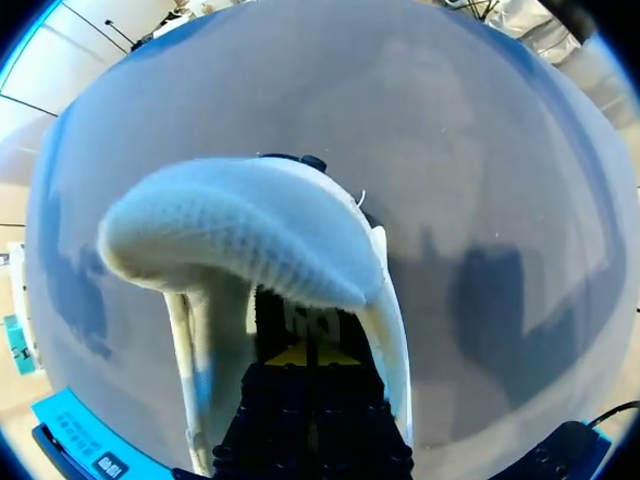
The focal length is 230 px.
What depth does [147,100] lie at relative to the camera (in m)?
0.164

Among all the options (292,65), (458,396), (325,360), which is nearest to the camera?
(325,360)

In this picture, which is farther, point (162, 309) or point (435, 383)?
point (162, 309)

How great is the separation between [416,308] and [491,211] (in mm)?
90

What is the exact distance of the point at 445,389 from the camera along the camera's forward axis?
5.05 inches

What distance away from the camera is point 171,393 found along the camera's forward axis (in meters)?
0.146

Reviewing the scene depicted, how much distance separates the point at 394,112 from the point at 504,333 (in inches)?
7.39

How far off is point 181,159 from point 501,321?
28.2cm

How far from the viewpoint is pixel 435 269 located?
0.134 meters

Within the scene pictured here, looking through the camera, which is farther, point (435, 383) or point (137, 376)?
point (137, 376)

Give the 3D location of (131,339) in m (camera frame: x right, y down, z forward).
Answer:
(-0.185, 0.094, 0.152)

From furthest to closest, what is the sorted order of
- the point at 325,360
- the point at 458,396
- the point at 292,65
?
the point at 292,65
the point at 458,396
the point at 325,360

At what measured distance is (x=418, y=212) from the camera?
137mm

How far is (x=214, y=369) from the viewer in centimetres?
7.3

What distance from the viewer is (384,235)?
0.135 meters

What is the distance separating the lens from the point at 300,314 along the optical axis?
100 mm

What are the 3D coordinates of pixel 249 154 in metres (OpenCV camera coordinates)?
(-0.049, -0.061, 0.149)

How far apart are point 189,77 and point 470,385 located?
0.375 meters

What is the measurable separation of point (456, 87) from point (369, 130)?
0.100 metres

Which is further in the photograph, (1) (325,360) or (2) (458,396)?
(2) (458,396)

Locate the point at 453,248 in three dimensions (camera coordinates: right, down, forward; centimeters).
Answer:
(8.8, 0.5, 13.4)

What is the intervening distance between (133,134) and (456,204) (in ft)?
0.988

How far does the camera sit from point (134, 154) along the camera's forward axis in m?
0.161
